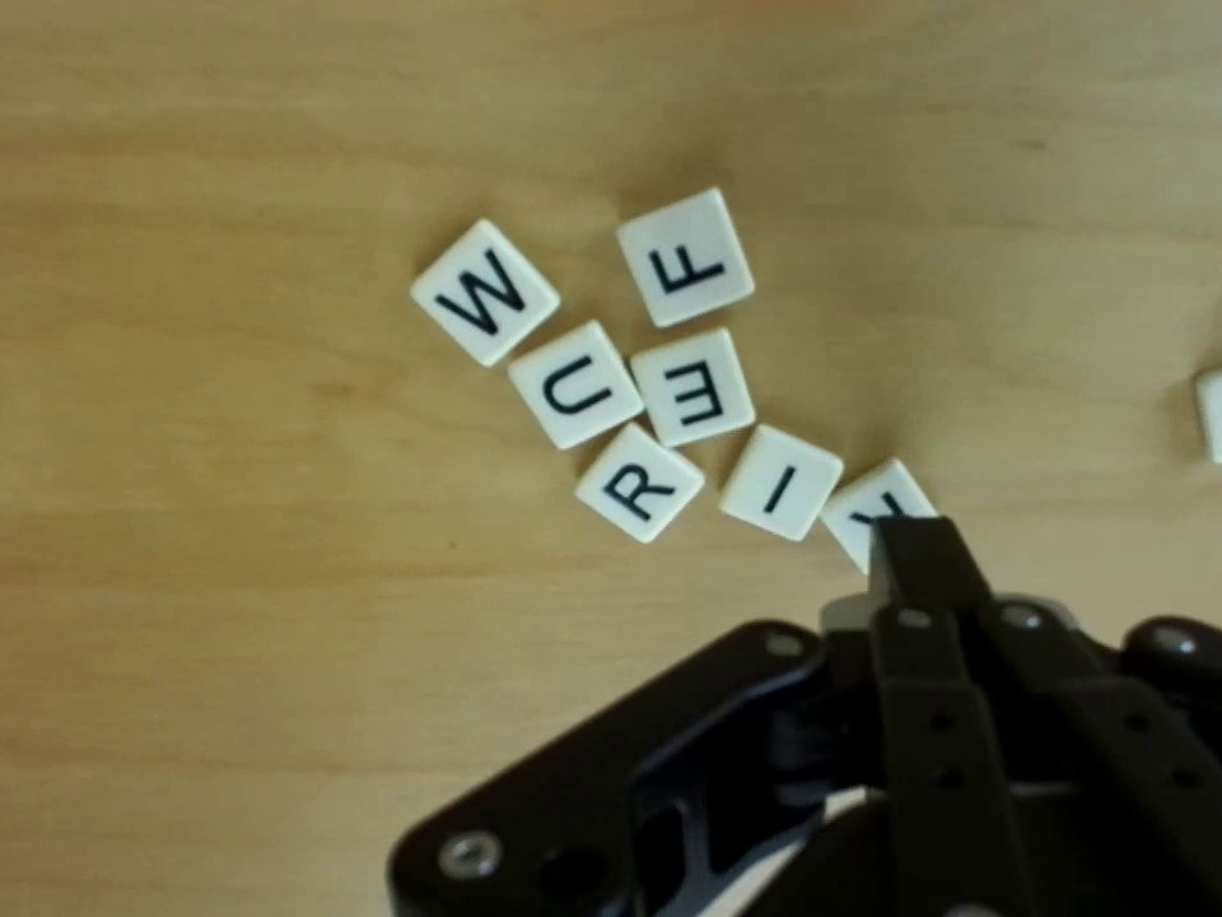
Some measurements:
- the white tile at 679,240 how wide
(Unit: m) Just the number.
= 0.019
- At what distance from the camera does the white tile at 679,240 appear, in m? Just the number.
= 0.156
